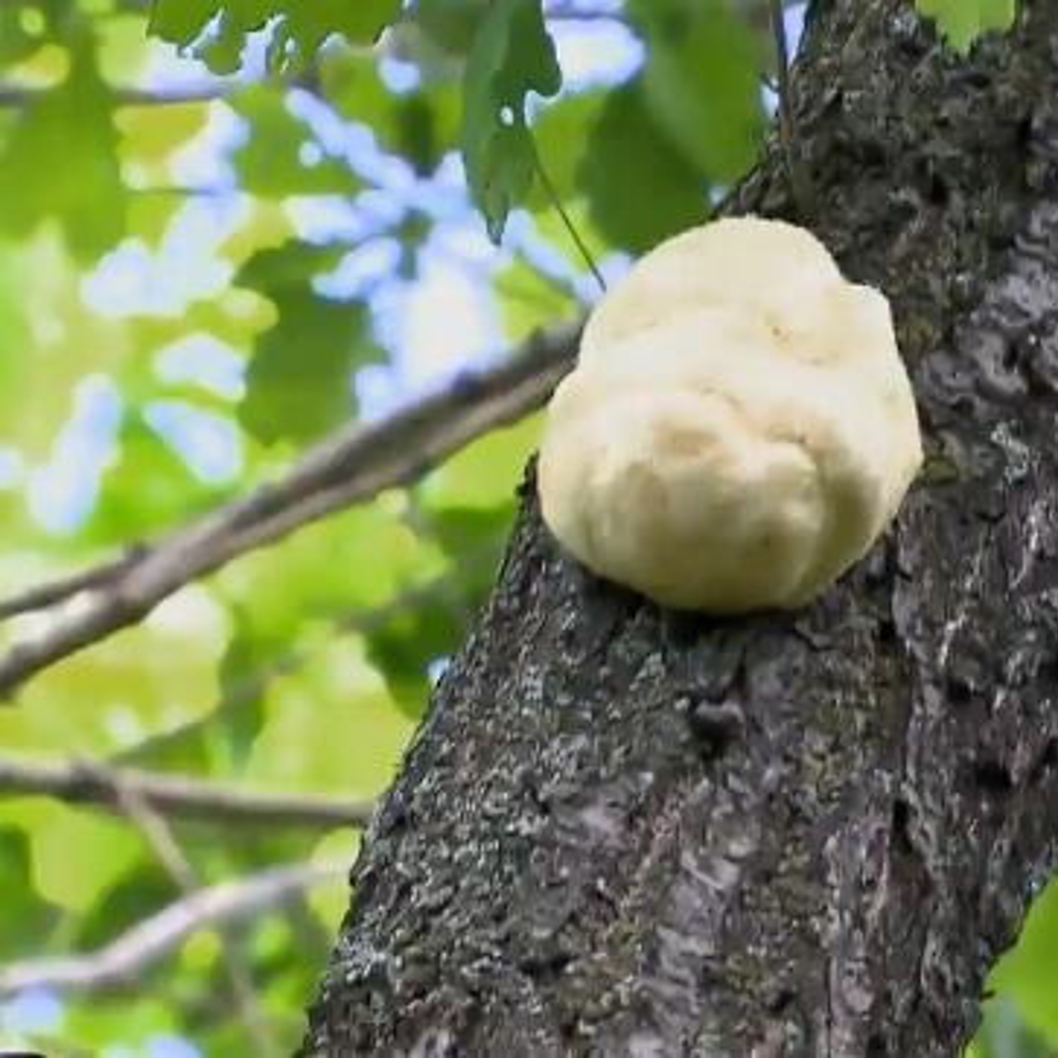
Operator: I'm wondering whether the lion's mane mushroom at (730, 424) is less wide than 0.7 ft. (Y/N)
Robot: Y
